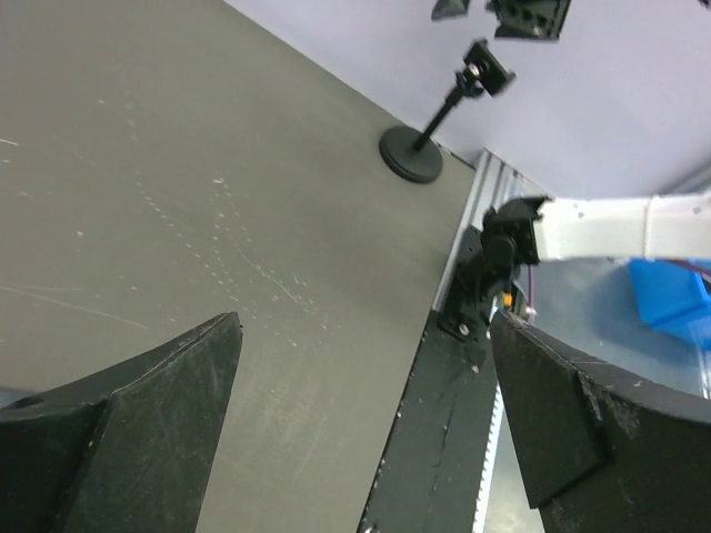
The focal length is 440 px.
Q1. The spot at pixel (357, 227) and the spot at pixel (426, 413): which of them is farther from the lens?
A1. the spot at pixel (357, 227)

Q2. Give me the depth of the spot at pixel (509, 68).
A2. 703 mm

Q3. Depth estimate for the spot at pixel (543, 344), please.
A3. 110 mm

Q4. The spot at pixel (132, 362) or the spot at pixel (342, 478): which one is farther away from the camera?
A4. the spot at pixel (342, 478)

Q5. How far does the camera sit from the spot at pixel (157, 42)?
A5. 598 mm

